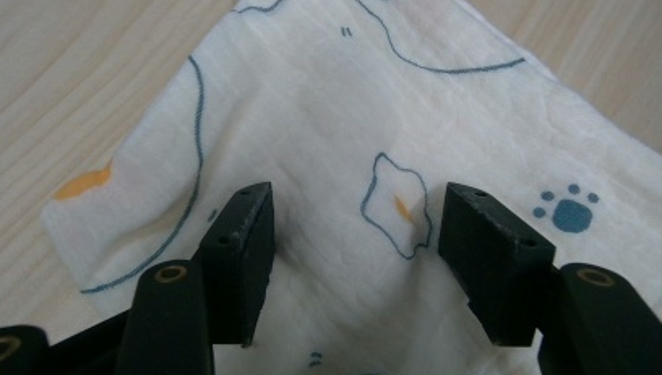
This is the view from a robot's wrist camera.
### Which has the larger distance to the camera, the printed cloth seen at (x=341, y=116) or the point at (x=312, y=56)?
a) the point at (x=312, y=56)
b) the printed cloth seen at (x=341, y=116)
a) the point at (x=312, y=56)

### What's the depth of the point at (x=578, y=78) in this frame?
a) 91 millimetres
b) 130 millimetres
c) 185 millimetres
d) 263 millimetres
b) 130 millimetres

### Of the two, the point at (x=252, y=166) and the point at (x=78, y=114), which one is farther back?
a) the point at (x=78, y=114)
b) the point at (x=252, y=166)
a) the point at (x=78, y=114)

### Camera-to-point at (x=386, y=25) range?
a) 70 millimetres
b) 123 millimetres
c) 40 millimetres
b) 123 millimetres

